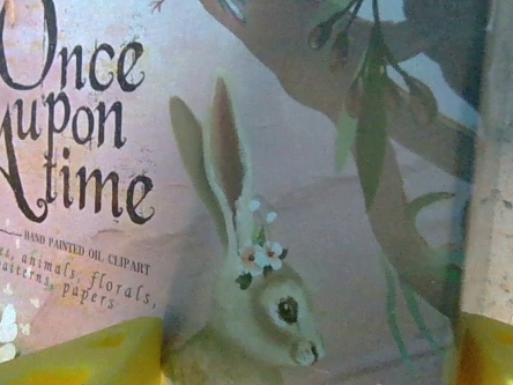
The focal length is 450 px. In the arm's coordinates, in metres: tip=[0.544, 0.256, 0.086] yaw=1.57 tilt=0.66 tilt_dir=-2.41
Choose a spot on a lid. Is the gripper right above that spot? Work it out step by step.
Lid: at (275, 121)
Spot straight below the gripper: (306, 340)
Error right in the image ≈ 0.003 m
Error up in the image ≈ 0.044 m
Image right, in the arm's axes = (cos(yaw), sin(yaw)) = (cos(1.57), sin(1.57)) = (0.001, 1.000)
Image up, in the arm's axes = (-sin(yaw), cos(yaw)) = (-1.000, 0.001)
Move = error right * image right + error up * image up = 0.003 * (0.001, 1.000) + 0.044 * (-1.000, 0.001) = (-0.044, 0.003) m
Target = tip + move = (0.544, 0.256) + (-0.044, 0.003) = (0.500, 0.259) m
Distance to move = sqrt((-0.044)^2 + 0.003^2) = 0.044 m
Lined up (within 0.02 m)? 0.044 >= 0.02, so no
